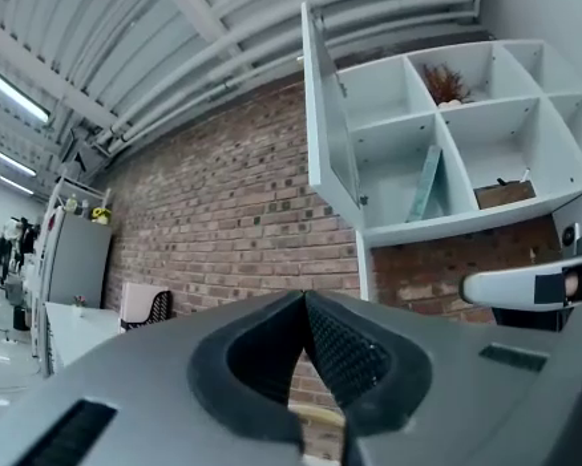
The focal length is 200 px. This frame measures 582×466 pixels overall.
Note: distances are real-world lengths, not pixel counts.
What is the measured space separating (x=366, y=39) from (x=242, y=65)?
0.897 metres

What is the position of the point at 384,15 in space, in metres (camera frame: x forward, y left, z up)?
(0.677, -0.554, 1.254)

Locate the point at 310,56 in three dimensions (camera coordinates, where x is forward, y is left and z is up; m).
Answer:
(0.275, -0.033, 0.317)

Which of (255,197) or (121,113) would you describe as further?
(121,113)

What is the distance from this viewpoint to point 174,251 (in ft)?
3.995

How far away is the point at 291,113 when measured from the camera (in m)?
1.071

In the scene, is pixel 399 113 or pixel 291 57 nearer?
pixel 399 113

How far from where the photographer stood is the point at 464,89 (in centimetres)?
47.4

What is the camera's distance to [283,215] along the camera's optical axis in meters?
0.938

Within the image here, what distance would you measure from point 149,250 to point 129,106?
6.030ft

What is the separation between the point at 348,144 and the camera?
0.482 metres

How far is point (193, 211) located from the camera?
1222mm

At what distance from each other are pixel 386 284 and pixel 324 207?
15.62 inches

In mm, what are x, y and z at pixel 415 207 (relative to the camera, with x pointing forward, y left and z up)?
(475, -328, 57)

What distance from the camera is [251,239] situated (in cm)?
98.2

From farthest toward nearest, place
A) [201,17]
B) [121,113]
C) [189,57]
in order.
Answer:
[121,113] > [189,57] > [201,17]

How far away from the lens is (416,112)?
0.594m

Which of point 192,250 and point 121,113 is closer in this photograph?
point 192,250

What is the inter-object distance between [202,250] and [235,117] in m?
0.967

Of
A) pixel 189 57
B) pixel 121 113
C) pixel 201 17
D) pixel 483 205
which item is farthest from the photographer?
pixel 121 113

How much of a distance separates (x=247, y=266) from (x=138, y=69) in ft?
7.039

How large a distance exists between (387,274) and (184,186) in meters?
1.380

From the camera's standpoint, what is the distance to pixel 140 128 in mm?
1619
